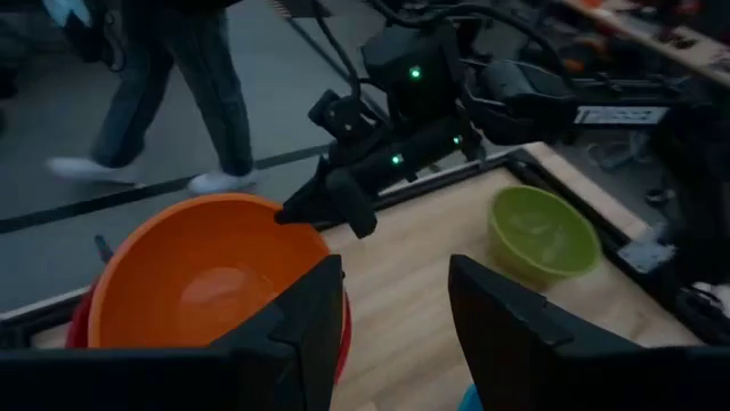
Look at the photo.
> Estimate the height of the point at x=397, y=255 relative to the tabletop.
approximately 0.000m
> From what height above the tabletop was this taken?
approximately 0.475m
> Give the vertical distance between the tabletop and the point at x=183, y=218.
approximately 0.171m
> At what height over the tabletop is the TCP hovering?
approximately 0.385m
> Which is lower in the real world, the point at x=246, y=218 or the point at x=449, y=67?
the point at x=246, y=218
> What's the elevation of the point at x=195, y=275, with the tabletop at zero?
approximately 0.107m
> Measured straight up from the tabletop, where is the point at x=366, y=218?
approximately 0.254m
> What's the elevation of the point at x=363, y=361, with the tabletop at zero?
approximately 0.000m
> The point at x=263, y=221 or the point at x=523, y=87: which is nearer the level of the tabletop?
the point at x=263, y=221
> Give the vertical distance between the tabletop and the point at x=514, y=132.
approximately 0.313m
